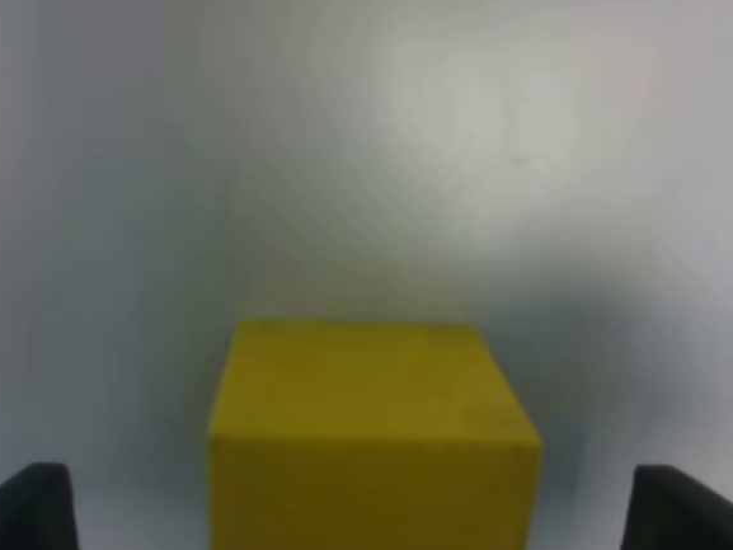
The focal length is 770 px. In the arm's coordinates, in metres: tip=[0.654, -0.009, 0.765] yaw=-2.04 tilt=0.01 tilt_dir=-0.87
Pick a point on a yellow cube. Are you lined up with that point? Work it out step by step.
Yellow cube: at (371, 460)
Where the gripper would land: (354, 493)
Gap right in the picture ≈ 0.001 m
Gap up in the picture ≈ 0.021 m
Picture right, in the arm's axes = (cos(yaw), sin(yaw)) = (cos(-2.04), sin(-2.04)) = (-0.452, -0.892)
Picture up, in the arm's axes = (-sin(yaw), cos(yaw)) = (0.892, -0.452)
Move = gap right × picture right + gap up × picture up = 0.001 × (-0.452, -0.892) + 0.021 × (0.892, -0.452) = (0.018, -0.010) m
Goal = tip + move = (0.654, -0.009) + (0.018, -0.010) = (0.672, -0.019) m
Length of the move = √(0.018² + (-0.010)²) = 0.021 m
Lined up (within 0.02 m)? 0.021 ≥ 0.02, so no
